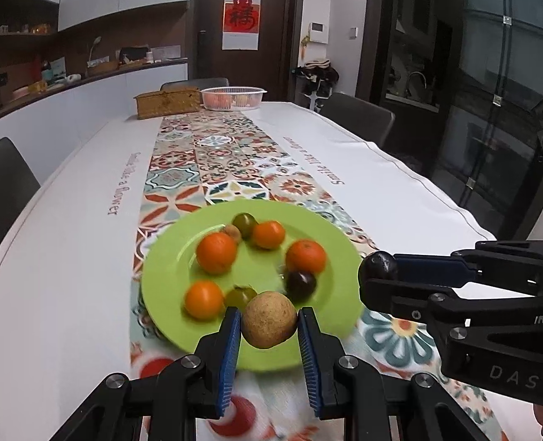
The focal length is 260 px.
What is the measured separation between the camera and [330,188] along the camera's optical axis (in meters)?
0.42

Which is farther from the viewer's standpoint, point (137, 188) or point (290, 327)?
point (137, 188)

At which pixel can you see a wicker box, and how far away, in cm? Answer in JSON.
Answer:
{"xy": [166, 101], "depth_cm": 85.1}

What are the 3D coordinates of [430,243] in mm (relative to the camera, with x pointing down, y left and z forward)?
(28, -233, 321)

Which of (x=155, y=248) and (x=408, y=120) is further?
(x=408, y=120)

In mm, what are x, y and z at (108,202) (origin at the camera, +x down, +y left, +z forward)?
(-37, 266, 357)

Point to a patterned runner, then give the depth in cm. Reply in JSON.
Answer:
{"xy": [226, 162], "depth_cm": 48.2}

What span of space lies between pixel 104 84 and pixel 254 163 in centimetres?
172.6

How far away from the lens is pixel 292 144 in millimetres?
597

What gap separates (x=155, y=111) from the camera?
2.805ft

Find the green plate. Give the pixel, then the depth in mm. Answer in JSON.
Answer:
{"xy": [172, 303], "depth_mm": 198}

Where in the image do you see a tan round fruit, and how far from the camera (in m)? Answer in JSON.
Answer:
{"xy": [269, 317], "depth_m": 0.106}

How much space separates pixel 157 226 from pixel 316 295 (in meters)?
0.22

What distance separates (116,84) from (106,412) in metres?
2.04

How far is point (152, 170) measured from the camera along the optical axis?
0.45 meters

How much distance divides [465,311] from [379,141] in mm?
699

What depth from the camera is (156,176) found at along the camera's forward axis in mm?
430

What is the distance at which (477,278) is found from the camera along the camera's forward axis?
0.11 m

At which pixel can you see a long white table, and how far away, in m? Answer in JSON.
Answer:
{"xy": [64, 216], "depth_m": 0.321}

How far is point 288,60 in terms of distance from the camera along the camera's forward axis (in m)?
2.06

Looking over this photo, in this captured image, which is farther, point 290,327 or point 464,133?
point 464,133

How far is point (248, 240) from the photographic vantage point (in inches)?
11.31
